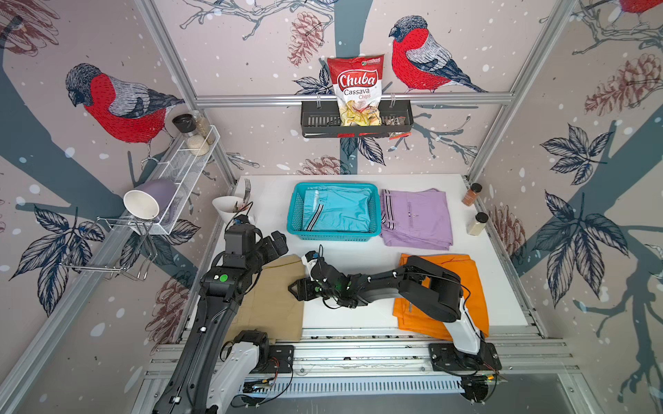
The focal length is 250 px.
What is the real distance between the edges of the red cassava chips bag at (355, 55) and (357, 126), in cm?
21.7
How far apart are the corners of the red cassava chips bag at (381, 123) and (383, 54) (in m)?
0.214
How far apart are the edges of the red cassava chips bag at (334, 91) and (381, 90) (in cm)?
15.9
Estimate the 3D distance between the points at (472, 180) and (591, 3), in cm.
72.7
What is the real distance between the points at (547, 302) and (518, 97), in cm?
72.6
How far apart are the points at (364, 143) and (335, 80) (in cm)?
38.0
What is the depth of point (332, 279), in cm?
69.2
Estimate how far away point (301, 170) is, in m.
1.262
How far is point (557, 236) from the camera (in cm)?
78.7
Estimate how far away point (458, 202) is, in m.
1.132
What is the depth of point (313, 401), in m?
0.687
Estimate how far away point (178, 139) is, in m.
0.872
